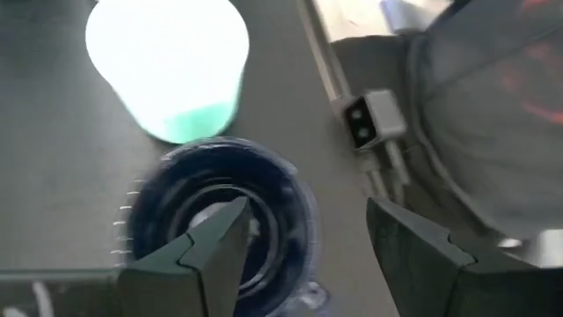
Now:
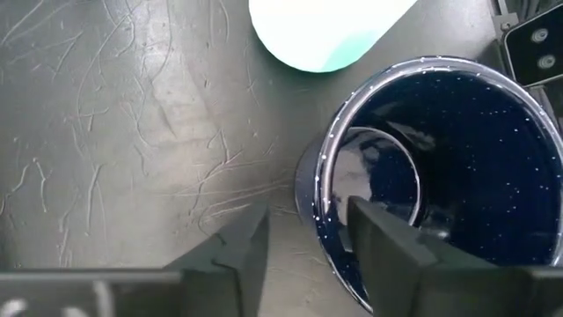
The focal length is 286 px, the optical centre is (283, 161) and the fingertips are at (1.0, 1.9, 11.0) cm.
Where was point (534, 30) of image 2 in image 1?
[352, 110]
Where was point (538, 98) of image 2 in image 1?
[366, 158]
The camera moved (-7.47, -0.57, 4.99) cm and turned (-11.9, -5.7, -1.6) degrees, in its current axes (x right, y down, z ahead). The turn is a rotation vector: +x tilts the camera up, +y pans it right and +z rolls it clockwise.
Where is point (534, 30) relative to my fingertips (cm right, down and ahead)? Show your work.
Same point in image 1: (352, 110)
Lens distortion: small
With the camera's turn undone = (352, 110) rotated by (11.9, 5.7, 1.6) degrees = (391, 45)
Parallax in x = 391 − 534 = -143 px
Pixels from centre = 391 − 283 = 108 px
Depth = (focal length × move right − pixels from centre × move ahead) / parallax = (286 × (-7.47) − 108 × 4.99) / (-143) = (-2136.42 − 538.92) / (-143) = -2675.34 / (-143) = 18.7 cm
Right of the camera ≈ 16.6 cm
Down from the camera ≈ -8.7 cm
From the fingertips = (right, down, depth) − fingertips = (16.6, -8.7, 18.7) − (1.0, 1.9, 11.0) = (15.6, -10.6, 7.7) cm
Between the fingers? no
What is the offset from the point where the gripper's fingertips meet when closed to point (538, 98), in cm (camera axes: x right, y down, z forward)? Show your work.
Same point in image 1: (366, 158)
Lens distortion: small
With the camera's turn undone = (366, 158) rotated by (11.9, 5.7, 1.6) degrees = (401, 99)
Parallax in x = 401 − 538 = -137 px
Pixels from centre = 401 − 283 = 118 px
Depth = (focal length × move right − pixels from centre × move ahead) / parallax = (286 × (-7.47) − 118 × 4.99) / (-137) = (-2136.42 − 588.82) / (-137) = -2725.24 / (-137) = 19.9 cm
Right of the camera ≈ 18.0 cm
Down from the camera ≈ -4.4 cm
From the fingertips = (right, down, depth) − fingertips = (18.0, -4.4, 19.9) − (1.0, 1.9, 11.0) = (17.0, -6.3, 8.9) cm
Between the fingers? no
